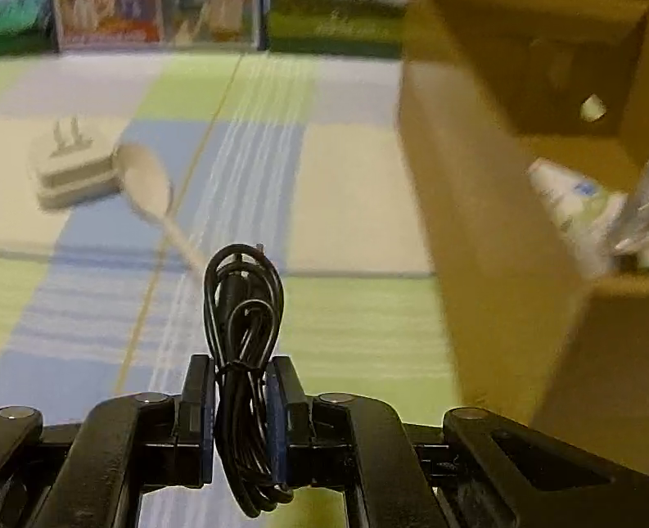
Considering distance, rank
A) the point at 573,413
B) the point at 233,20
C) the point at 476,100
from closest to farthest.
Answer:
the point at 573,413 < the point at 476,100 < the point at 233,20

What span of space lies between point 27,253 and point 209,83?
0.262 meters

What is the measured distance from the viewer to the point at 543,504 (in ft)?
0.219

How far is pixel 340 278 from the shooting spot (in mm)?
358

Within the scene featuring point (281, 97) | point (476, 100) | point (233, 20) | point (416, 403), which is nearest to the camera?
point (476, 100)

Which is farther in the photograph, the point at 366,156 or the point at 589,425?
the point at 366,156

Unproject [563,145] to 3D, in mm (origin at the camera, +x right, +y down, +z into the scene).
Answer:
(208, -97, 492)

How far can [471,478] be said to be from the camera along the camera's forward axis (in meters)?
0.080

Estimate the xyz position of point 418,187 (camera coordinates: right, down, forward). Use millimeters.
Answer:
(64, -51, 407)

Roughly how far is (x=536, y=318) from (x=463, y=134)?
0.388 ft

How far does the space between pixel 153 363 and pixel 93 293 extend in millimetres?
66

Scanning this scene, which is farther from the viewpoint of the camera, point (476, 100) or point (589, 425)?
point (476, 100)

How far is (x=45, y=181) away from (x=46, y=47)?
0.301m

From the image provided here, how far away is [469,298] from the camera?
11.16 inches

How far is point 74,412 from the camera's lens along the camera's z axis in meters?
0.270

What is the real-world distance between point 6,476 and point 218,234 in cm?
31.6

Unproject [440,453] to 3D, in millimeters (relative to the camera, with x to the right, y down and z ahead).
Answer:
(18, 29, 91)

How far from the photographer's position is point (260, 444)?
131 millimetres

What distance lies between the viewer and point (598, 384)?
18.9cm

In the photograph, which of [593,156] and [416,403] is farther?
[593,156]

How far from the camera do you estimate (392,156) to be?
0.463 m

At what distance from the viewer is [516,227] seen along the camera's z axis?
0.220m

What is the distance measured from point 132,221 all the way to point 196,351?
12.0 centimetres
